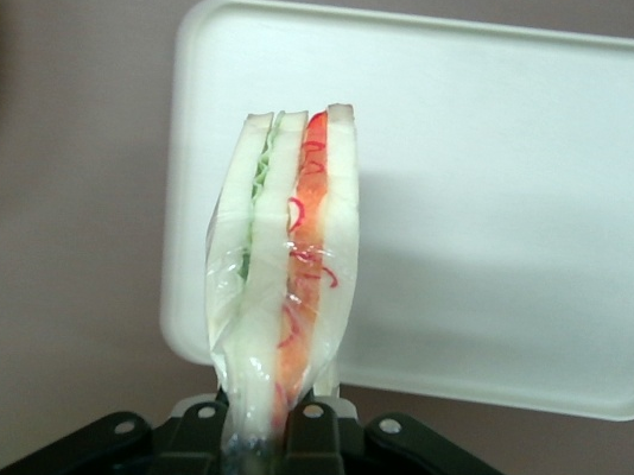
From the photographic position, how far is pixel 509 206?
329 mm

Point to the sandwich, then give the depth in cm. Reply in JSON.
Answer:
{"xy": [281, 282], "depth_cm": 13.9}

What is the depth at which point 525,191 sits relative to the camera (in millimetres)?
326

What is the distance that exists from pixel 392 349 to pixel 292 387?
9.51 inches

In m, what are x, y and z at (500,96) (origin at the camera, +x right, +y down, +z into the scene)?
(0.125, -0.096, 0.314)

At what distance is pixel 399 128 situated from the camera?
0.322m

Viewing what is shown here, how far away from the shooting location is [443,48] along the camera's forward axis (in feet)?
1.014

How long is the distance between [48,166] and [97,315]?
12.1cm

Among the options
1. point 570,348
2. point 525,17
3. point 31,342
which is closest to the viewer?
point 525,17

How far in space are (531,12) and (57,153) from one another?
1.143 feet

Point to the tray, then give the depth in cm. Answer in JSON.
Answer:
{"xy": [496, 197], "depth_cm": 32.8}

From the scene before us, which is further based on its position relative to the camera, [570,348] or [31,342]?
[31,342]

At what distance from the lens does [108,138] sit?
0.334 m

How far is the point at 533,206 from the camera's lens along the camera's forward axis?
1.076 feet

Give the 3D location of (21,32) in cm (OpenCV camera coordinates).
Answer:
(-21.0, -14.6, 31.9)

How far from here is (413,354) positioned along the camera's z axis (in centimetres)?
35.7

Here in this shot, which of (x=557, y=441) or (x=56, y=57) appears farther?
(x=557, y=441)

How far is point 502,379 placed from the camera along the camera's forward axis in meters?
0.357

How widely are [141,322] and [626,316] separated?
1.206ft
